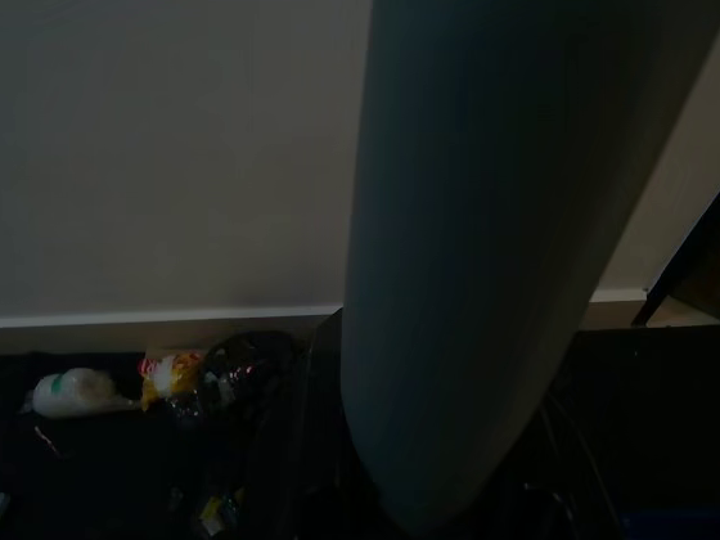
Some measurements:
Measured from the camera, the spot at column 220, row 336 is 32.8 inches away.
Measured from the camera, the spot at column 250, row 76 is 19.9 inches away.
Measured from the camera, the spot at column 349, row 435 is 2.5 inches away.
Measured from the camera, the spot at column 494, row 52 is 1.6 inches away.
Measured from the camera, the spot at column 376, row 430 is 2.4 inches away.
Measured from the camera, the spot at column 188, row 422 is 29.6 inches away.
